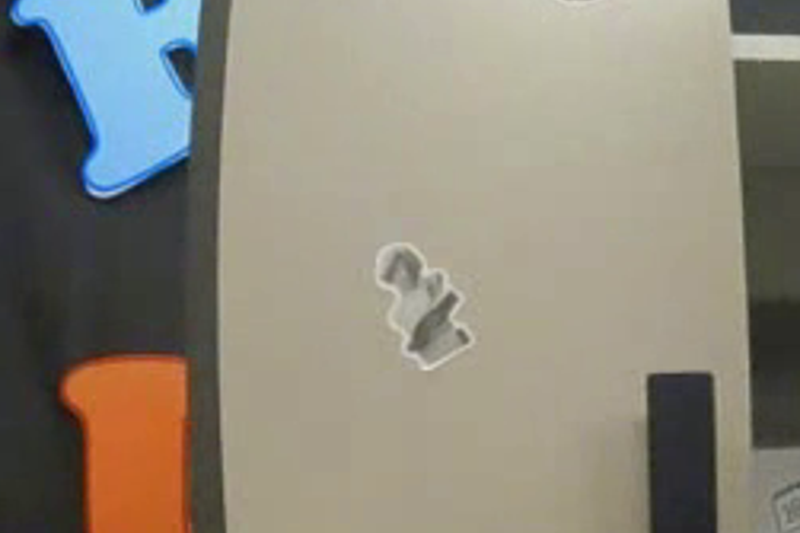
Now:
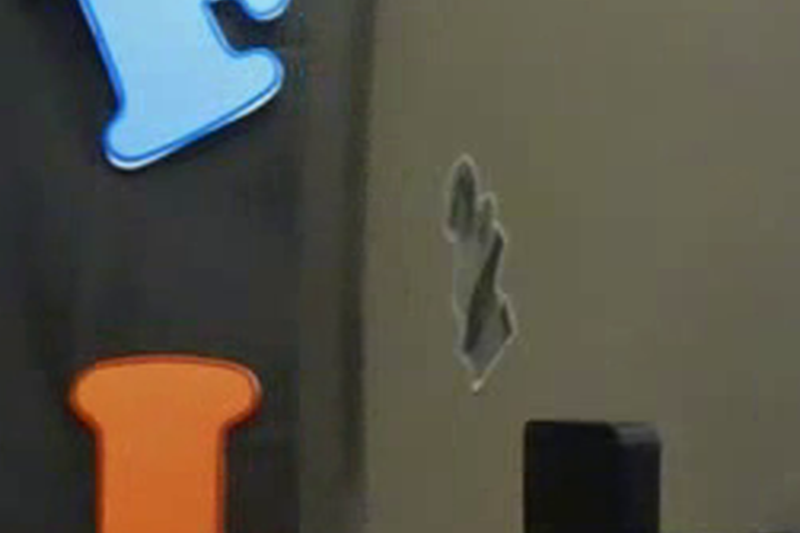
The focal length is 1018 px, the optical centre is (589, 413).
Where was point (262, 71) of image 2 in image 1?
hidden
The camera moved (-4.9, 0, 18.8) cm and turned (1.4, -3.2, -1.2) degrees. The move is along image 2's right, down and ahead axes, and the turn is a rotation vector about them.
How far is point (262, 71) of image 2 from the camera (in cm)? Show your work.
Match in image 1: hidden, so can't triangulate
Depth by eye ≈ 71.7 cm
